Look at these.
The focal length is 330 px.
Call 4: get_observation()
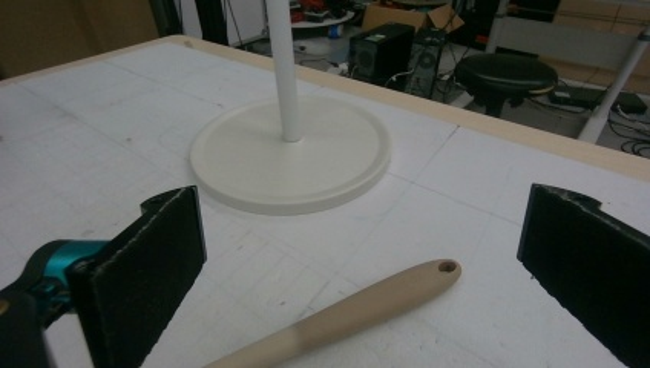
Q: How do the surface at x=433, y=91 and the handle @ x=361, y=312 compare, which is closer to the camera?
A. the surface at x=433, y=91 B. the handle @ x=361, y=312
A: B.
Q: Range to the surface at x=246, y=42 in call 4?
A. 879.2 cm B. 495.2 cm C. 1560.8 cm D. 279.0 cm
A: D.
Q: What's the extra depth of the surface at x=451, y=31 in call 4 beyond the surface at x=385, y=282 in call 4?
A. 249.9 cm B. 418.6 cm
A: A.
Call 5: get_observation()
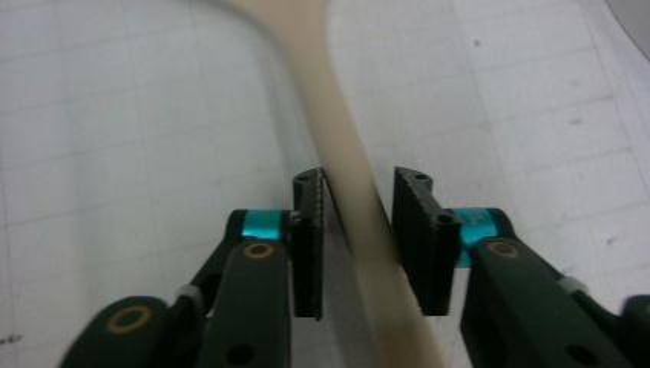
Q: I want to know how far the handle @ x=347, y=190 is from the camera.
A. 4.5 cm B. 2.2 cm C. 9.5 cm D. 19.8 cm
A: C.
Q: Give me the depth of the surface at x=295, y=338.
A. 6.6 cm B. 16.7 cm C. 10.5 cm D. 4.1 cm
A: C.
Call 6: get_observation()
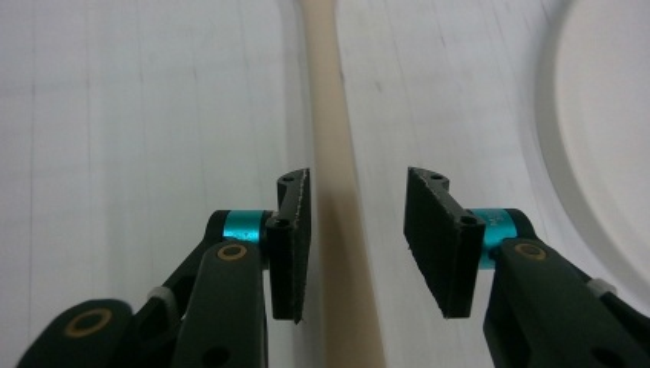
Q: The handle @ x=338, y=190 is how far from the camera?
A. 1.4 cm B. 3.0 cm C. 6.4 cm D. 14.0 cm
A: D.
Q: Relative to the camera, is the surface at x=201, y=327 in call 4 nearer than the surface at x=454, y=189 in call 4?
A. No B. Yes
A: B.
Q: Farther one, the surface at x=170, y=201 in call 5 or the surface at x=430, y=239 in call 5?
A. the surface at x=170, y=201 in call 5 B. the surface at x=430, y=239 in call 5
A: A.
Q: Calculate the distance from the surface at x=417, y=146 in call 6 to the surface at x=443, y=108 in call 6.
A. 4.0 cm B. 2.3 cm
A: B.
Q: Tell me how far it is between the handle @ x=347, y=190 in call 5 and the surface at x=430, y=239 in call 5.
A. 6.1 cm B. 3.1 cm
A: B.
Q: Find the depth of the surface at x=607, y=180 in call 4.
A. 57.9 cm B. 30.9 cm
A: B.
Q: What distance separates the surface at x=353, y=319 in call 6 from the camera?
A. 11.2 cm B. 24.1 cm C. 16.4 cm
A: A.
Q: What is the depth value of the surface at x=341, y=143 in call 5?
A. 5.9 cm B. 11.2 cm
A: B.
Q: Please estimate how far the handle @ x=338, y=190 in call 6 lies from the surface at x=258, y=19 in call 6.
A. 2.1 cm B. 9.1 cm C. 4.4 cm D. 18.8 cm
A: B.
